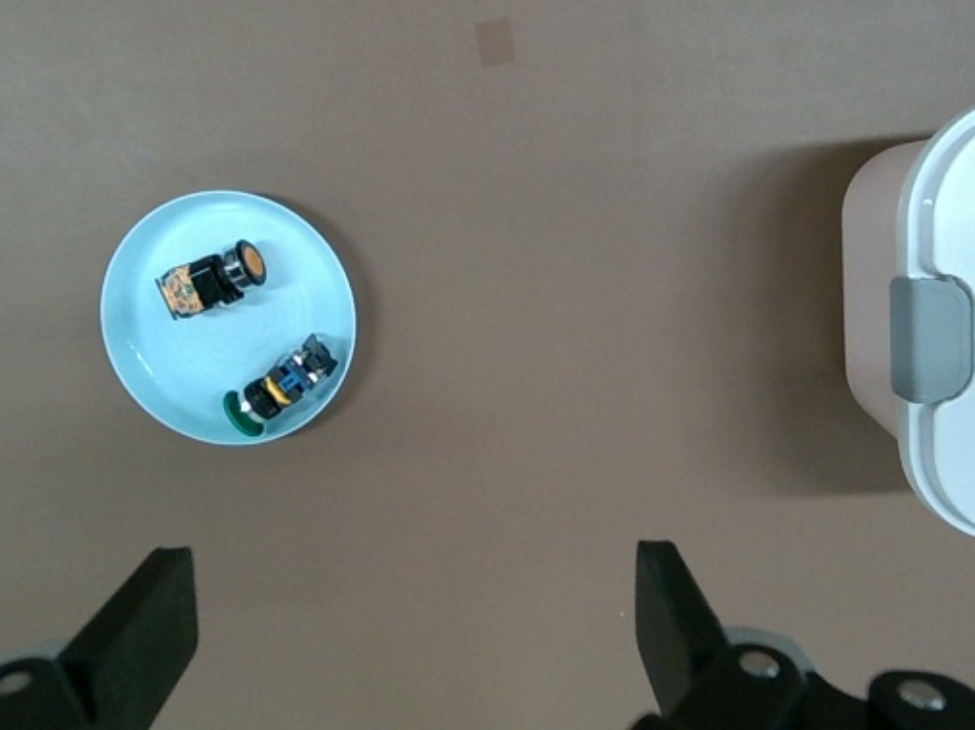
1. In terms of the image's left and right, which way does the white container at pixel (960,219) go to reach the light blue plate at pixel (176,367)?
Left.
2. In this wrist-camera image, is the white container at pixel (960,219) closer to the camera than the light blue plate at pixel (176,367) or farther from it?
Closer.
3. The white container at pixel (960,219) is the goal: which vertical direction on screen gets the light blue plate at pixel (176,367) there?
Up.
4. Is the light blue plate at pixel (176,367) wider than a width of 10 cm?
Yes.
